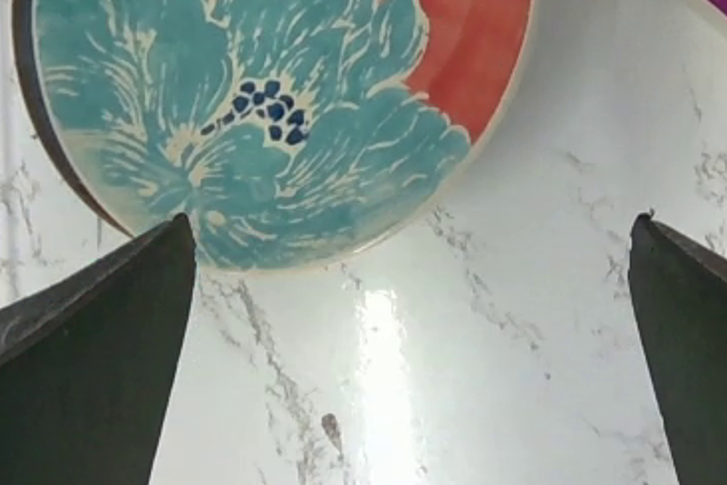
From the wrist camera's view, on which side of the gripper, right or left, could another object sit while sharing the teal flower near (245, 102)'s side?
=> left
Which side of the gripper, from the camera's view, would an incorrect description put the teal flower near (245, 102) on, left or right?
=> right
